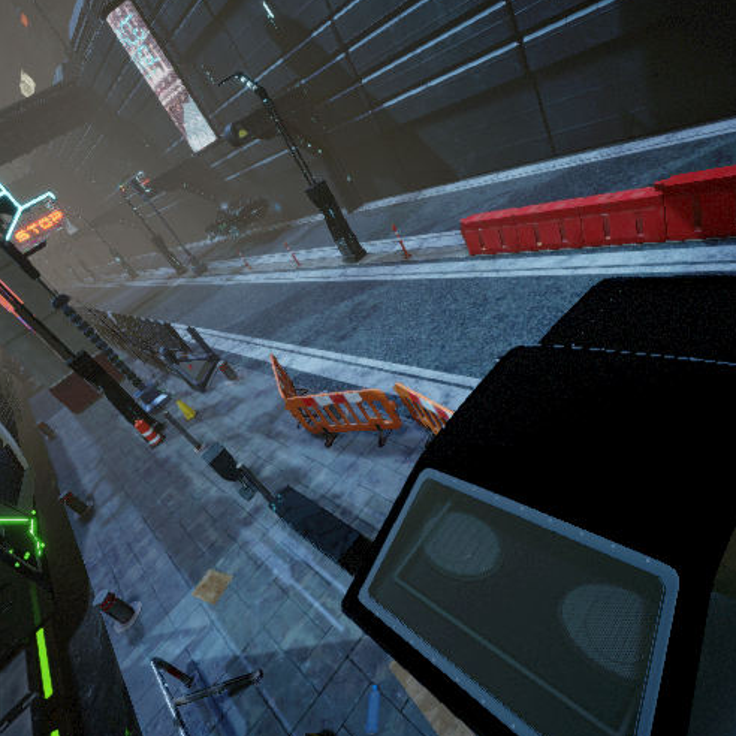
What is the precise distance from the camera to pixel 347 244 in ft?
47.0

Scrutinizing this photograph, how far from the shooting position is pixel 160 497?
30.5 feet

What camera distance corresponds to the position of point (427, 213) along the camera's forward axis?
15214mm

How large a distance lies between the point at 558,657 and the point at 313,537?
398cm

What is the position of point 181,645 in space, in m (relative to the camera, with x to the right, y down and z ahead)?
(-2.35, 3.52, 6.10)

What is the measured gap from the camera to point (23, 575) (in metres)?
8.10

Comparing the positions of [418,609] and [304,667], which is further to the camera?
[304,667]

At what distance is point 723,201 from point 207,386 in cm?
1134

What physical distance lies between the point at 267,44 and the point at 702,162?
1589 cm

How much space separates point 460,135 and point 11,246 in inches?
493

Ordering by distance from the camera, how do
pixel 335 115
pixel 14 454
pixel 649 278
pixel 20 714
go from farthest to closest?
pixel 335 115 → pixel 14 454 → pixel 20 714 → pixel 649 278

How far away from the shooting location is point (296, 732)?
4.53m

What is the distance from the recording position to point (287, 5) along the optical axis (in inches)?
643

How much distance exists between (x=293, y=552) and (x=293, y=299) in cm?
968

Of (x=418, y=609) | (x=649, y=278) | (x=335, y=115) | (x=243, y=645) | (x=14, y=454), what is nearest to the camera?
(x=418, y=609)

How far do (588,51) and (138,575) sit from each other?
1423 cm

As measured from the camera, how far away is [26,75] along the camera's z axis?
2782 inches

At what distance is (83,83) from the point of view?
103ft

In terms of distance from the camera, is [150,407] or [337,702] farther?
[150,407]

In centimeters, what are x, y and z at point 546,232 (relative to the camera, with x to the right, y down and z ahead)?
(349, -263, 925)

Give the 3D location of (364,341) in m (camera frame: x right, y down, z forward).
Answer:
(-0.07, -0.56, 10.27)

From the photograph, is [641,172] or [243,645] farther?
[641,172]

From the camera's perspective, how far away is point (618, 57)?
428 inches
